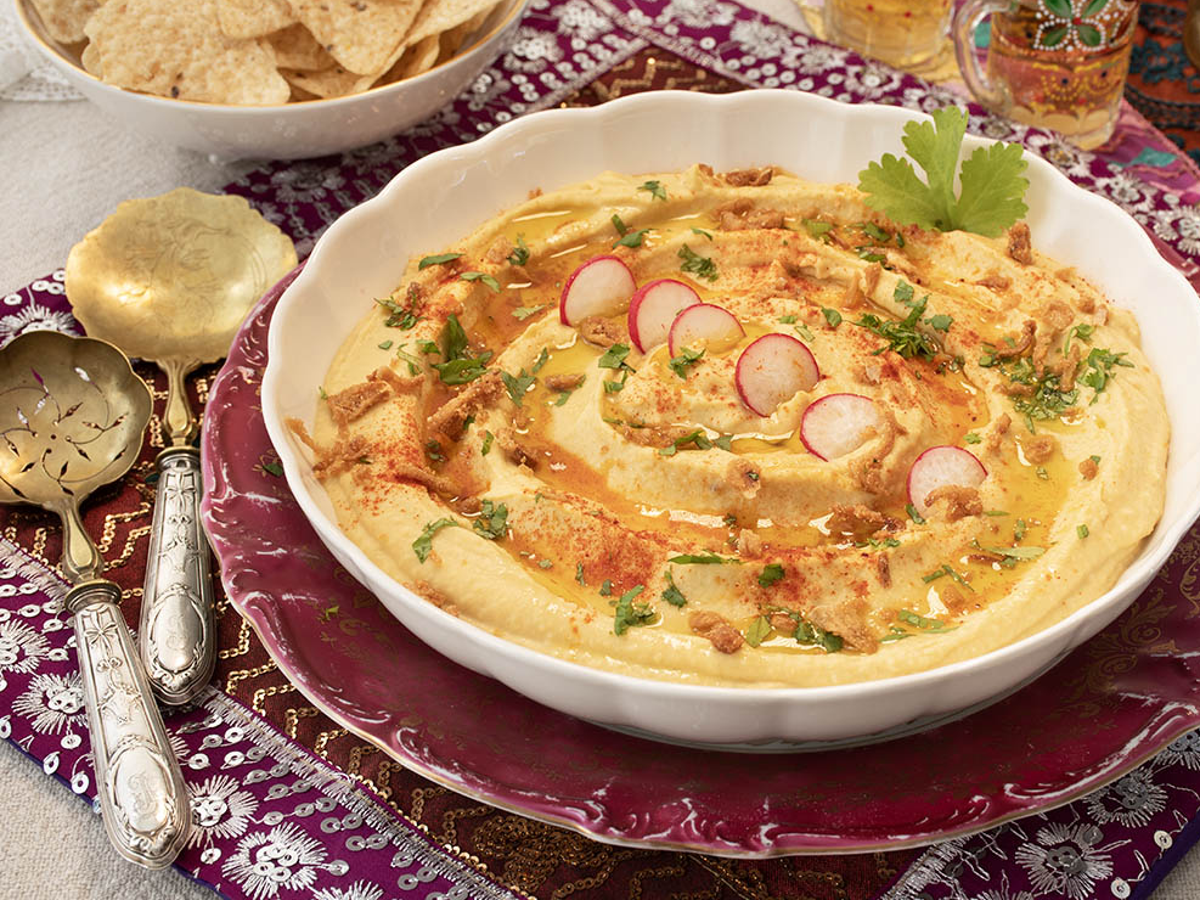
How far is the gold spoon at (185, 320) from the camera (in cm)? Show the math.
Opposite edges: (256, 210), (158, 699)
True size across the line of sight ~ 13.8 cm
Size in the image = sqrt((256 - 158)**2 + (699 - 210)**2) = 499 px
Focal length ~ 2550 px
Distance = focal length * true size / size in the image = 2550 * 13.8 / 499 = 70.5 cm
